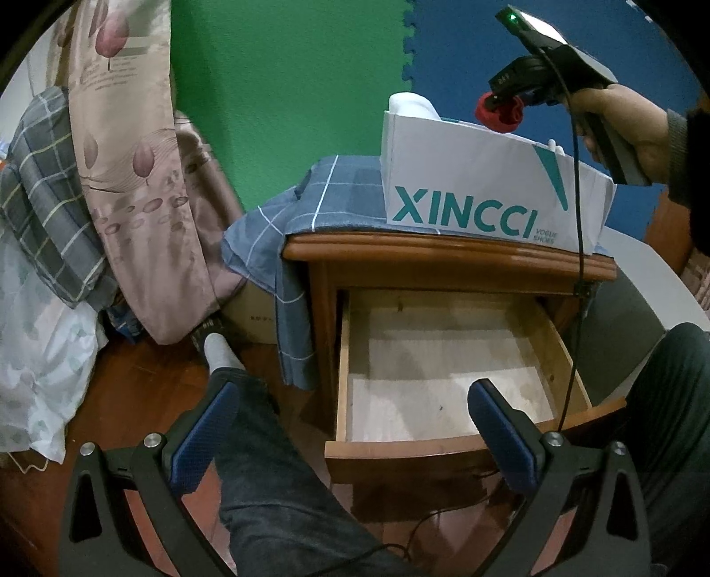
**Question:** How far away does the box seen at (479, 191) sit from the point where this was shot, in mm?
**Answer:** I'd say 232 mm.

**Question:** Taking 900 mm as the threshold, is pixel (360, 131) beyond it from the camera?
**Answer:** nope

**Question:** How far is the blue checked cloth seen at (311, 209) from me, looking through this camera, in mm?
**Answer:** The camera is 291 mm from the blue checked cloth seen at (311, 209).

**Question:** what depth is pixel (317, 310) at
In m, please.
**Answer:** It's 0.355 m away.

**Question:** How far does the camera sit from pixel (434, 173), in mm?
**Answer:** 228 mm from the camera.

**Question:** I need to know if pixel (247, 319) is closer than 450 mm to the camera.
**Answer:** nope

